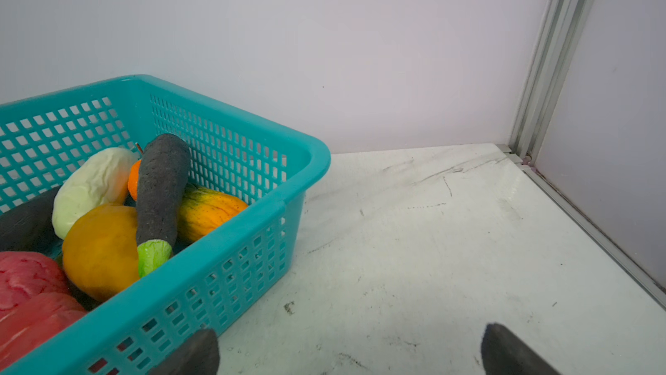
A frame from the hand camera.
<question>Fingertips to the teal perforated plastic basket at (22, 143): how far?</question>
<answer>It's 41.0 cm.</answer>
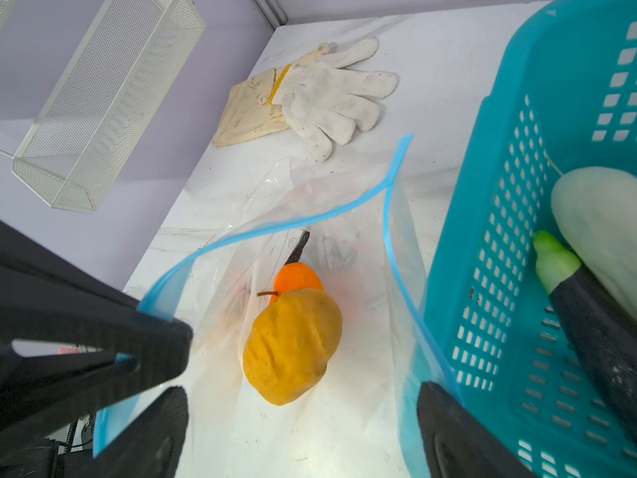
<question>Fingertips to the teal basket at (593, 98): how far?</question>
<answer>It's 25.0 cm.</answer>
